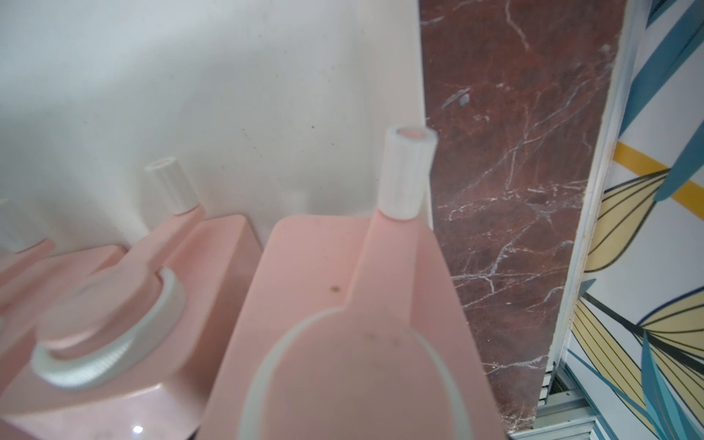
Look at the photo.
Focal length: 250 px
> which is nearer, the spot at (x=114, y=55) or the spot at (x=60, y=311)
the spot at (x=60, y=311)
> Depth reading at the spot at (x=189, y=105)?
10.3 cm
> Report the depth value at the spot at (x=107, y=28).
8.9 cm
> Which has more distance from the camera: the spot at (x=313, y=41) or the spot at (x=448, y=146)?
the spot at (x=448, y=146)
> what depth is the spot at (x=515, y=49) at
10.6 cm
> Calculate the distance from the spot at (x=515, y=49) to the spot at (x=313, y=41).
8.6 cm
